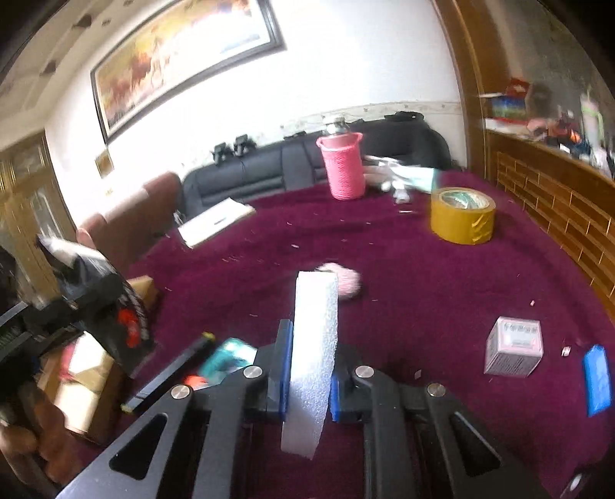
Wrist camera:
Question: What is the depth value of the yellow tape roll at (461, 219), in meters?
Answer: 0.270 meters, roughly.

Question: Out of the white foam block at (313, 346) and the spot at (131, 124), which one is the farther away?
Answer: It would be the spot at (131, 124).

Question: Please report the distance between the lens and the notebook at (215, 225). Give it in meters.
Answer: 0.574 meters from the camera.

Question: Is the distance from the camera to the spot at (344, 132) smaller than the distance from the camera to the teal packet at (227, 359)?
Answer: no

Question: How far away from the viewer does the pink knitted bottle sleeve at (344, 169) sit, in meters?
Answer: About 0.462 meters.

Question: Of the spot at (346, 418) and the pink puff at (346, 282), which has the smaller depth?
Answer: Looks like the spot at (346, 418).

